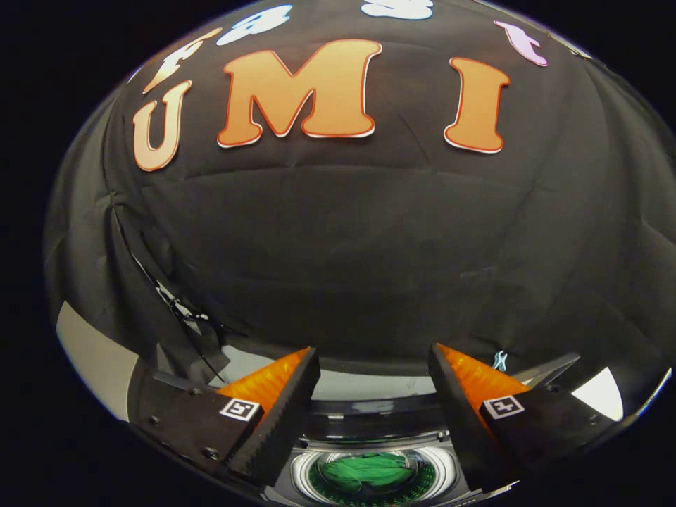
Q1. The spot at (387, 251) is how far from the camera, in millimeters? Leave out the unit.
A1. 580

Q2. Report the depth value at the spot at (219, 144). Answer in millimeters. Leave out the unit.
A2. 424

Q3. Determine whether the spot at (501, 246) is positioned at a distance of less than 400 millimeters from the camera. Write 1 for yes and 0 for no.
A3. 0

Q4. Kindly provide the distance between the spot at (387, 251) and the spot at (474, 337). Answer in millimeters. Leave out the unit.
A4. 683

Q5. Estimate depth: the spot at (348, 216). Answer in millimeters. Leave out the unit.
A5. 528

